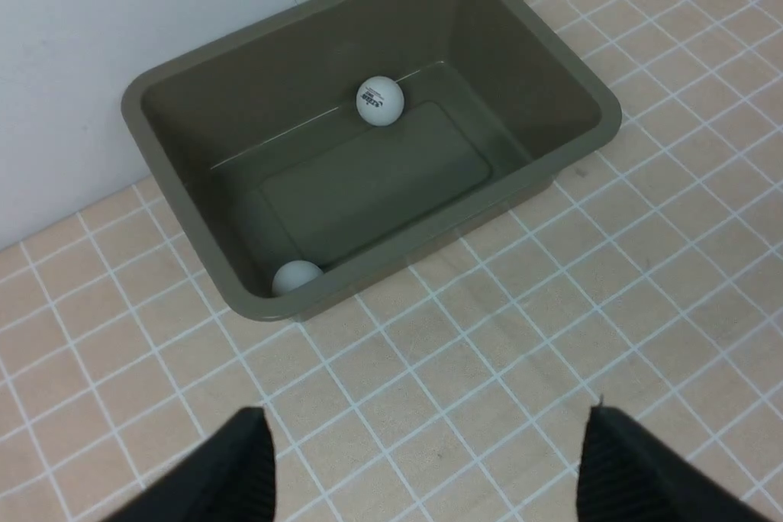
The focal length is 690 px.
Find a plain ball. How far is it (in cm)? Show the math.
Location: (380, 100)
Edge pixels: (380, 76), (380, 126)
Apparent span = 126 - 76 = 50 px
Physical span: about 4.0 cm
Distance = focal length * physical span / apparent span = 690 * 4.0 / 50 = 55.2 cm
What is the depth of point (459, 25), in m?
0.60
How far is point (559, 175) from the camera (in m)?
0.59
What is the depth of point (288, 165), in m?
0.58
